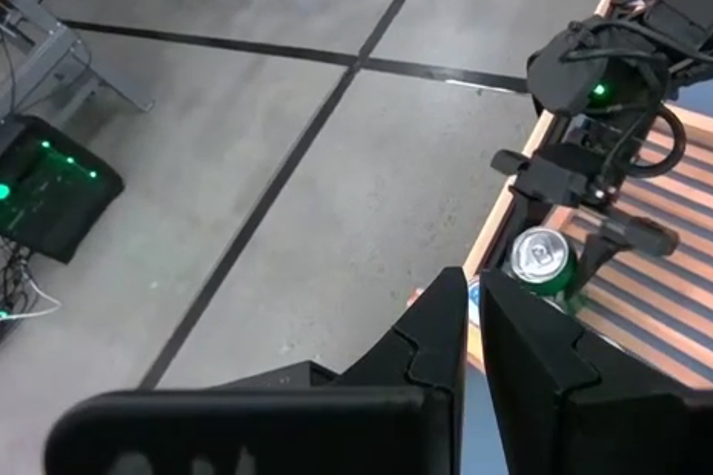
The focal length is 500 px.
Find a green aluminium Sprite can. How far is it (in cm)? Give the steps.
Location: (544, 259)
Opposite edges: (518, 235), (567, 284)
Size in the image = sqrt((567 - 518)**2 + (284 - 235)**2) = 69 px
Actual size ~ 6.5 cm
Distance from the camera = focal length * actual size / size in the image = 500 * 6.5 / 69 = 47.1 cm
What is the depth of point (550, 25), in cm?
207.1
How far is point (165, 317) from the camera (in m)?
1.980
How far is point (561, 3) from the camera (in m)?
2.118
